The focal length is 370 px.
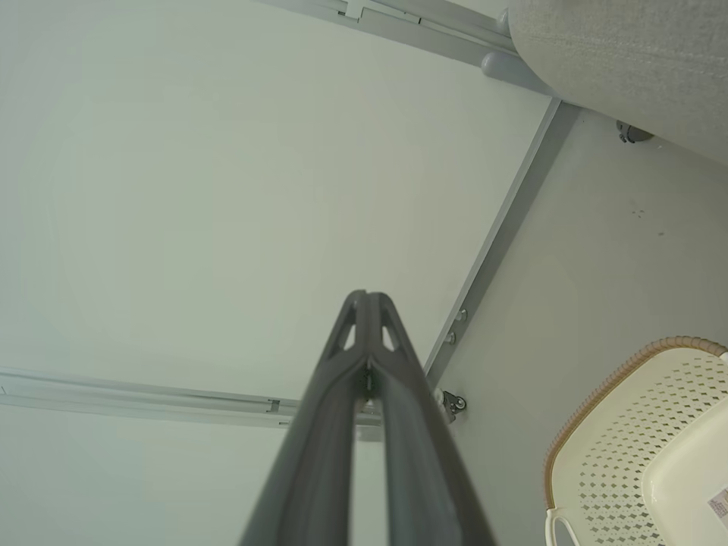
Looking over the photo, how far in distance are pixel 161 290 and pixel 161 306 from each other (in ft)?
0.16

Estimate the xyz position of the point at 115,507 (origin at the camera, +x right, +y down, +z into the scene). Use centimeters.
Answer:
(-52.2, 49.4, 74.6)

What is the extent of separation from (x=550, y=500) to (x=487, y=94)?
664 mm

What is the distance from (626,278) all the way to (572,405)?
23.5 cm

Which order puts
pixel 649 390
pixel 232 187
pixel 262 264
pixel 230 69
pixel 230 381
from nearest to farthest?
1. pixel 649 390
2. pixel 230 69
3. pixel 232 187
4. pixel 262 264
5. pixel 230 381

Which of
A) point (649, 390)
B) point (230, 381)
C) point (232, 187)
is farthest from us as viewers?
point (230, 381)

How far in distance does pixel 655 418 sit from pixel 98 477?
3.382ft

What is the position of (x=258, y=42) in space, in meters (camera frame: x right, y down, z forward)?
(-0.181, -0.395, 0.623)

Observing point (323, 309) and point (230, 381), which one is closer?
point (323, 309)

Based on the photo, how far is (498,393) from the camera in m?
0.85

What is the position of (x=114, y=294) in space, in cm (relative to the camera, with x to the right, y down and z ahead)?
(-59.6, 5.2, 86.0)

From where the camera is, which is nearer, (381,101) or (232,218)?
(381,101)

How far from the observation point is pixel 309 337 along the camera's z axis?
3.235ft

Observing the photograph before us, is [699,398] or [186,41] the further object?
[186,41]

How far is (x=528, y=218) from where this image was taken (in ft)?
2.77

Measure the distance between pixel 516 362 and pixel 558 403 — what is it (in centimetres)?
14.3

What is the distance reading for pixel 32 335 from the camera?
90.5 cm

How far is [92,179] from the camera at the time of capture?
713 mm

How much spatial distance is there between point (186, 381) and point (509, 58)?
1096 mm

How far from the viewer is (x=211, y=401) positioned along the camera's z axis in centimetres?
104.3

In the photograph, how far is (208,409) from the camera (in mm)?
1010

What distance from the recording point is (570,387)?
2.163 ft

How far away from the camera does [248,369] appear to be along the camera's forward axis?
1031 millimetres
